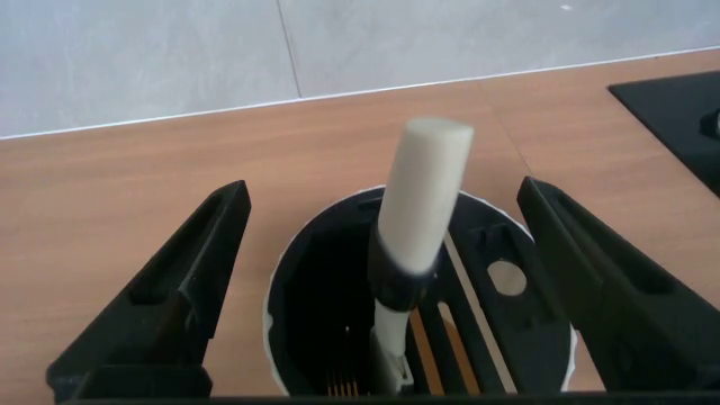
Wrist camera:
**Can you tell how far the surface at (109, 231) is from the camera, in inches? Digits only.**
18.5

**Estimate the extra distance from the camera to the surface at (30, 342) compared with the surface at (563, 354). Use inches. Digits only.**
8.6

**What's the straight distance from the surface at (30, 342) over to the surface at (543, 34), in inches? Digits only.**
32.4

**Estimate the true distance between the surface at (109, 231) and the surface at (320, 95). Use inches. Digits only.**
15.4

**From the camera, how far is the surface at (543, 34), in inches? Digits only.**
24.3

